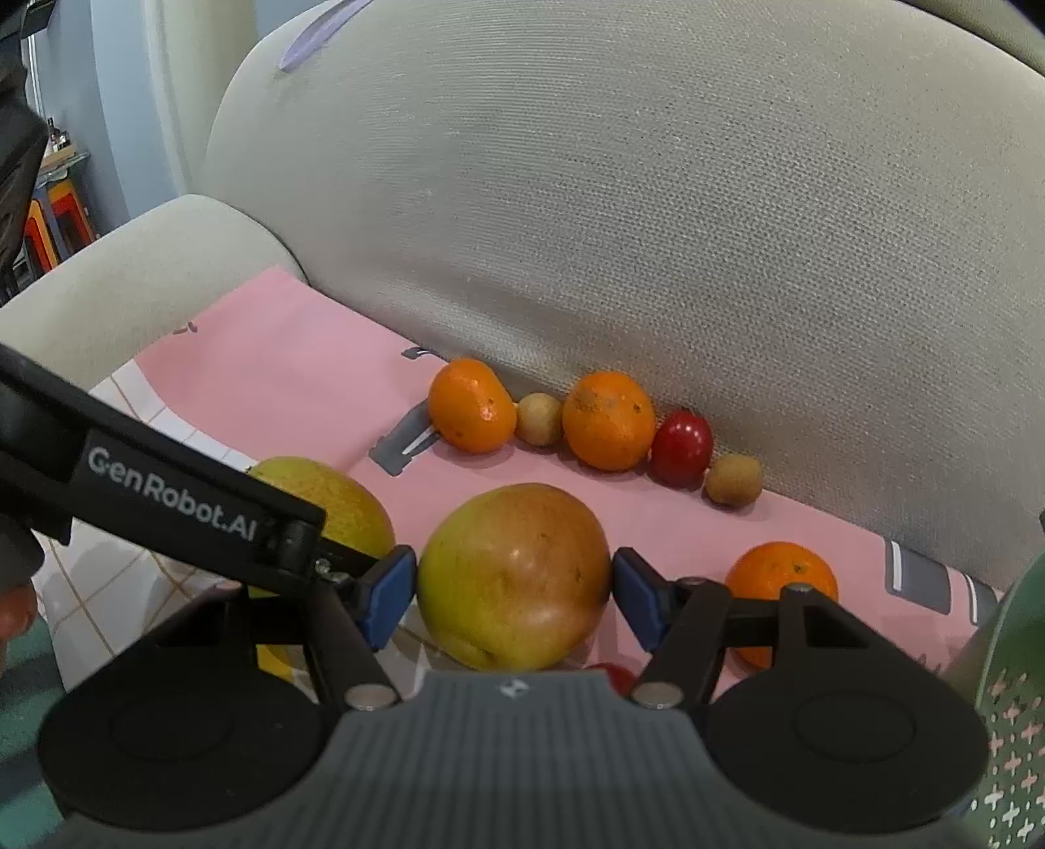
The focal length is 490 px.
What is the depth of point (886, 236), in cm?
15.3
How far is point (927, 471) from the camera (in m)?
0.174
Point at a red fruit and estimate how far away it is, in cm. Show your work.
Pixel: (684, 443)
Opposite edges: (667, 484), (697, 415)
Size in the image = sqrt((697 - 667)^2 + (484 - 415)^2) = 75 px
Real size: about 3.6 cm
Distance from the camera = focal length * real size / size in the image = 490 * 3.6 / 75 = 23.5 cm
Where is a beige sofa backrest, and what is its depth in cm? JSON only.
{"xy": [782, 213], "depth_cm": 17.5}
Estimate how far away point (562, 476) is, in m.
0.228
